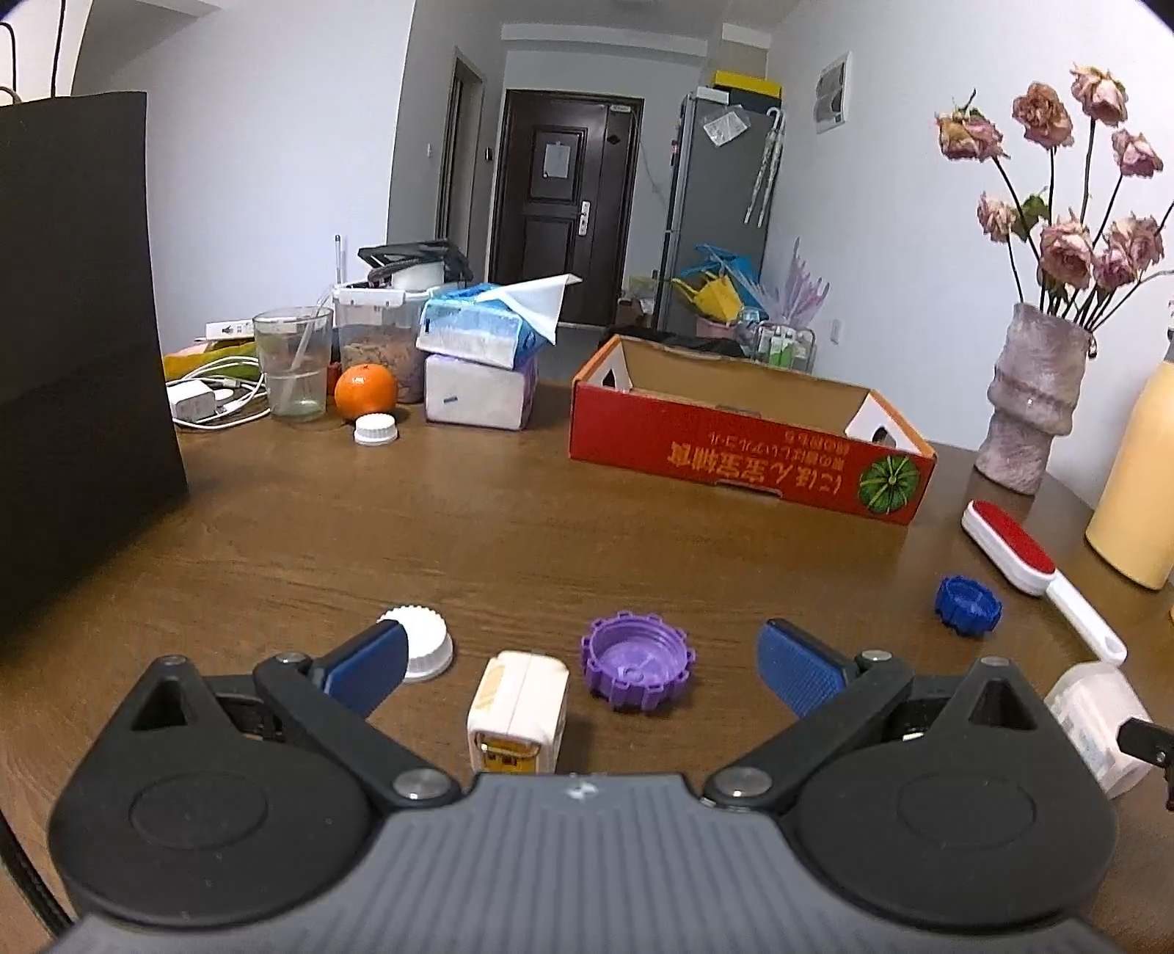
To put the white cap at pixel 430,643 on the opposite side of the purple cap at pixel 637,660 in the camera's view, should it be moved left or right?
right
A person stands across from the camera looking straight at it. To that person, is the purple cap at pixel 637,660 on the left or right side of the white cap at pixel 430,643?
left
